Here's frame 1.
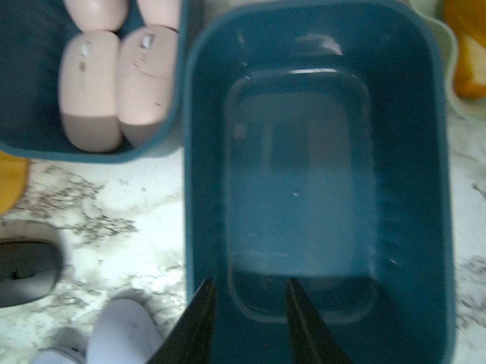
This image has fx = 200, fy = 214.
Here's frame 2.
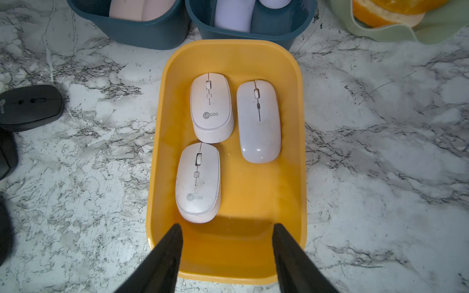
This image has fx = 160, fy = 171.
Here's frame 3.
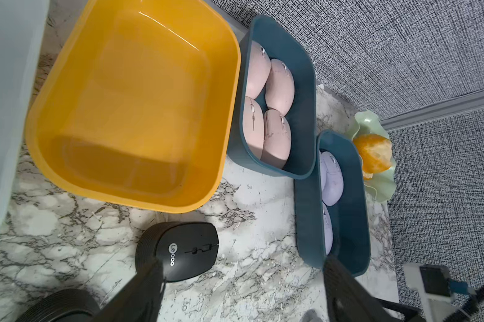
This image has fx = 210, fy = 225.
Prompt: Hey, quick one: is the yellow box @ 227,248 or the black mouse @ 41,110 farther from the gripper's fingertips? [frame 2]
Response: black mouse

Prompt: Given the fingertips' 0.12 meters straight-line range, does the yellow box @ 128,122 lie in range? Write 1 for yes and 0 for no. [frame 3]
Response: 0

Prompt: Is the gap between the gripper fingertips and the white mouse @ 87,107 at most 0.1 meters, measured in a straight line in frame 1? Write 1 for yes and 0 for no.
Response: 0

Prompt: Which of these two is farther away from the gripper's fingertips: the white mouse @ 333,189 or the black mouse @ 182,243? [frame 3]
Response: white mouse

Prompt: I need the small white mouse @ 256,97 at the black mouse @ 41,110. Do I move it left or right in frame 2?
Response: left

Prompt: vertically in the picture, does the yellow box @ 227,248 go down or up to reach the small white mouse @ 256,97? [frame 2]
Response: up

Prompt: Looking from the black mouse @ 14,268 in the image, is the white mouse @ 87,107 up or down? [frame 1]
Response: up

